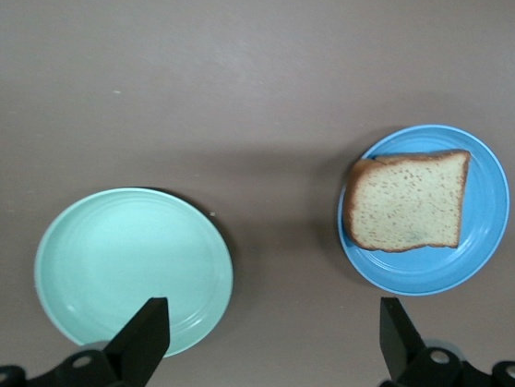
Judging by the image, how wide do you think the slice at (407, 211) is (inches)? 5.3
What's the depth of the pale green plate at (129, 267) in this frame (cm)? 39.6
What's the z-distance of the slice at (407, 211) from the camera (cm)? 37.7
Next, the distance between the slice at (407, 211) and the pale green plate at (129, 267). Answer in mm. 311
